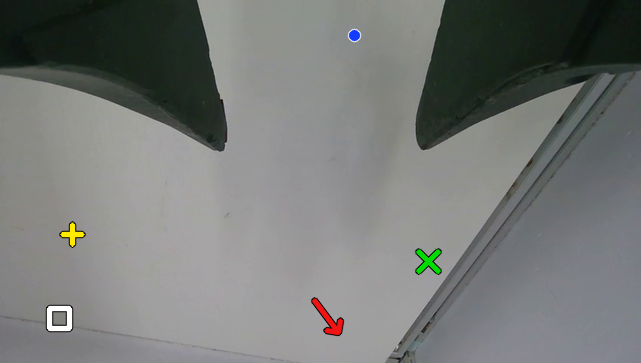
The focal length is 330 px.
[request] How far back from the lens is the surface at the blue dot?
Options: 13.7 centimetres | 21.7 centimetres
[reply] 21.7 centimetres
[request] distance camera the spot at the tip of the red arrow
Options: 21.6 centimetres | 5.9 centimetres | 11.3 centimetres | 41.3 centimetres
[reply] 41.3 centimetres
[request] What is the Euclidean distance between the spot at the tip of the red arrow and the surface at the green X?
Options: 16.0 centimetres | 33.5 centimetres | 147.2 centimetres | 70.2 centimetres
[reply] 16.0 centimetres
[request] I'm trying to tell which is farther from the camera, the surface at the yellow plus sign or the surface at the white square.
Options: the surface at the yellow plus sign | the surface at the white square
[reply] the surface at the white square
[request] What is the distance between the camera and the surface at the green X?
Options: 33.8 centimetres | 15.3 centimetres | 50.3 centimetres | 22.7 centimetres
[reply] 33.8 centimetres
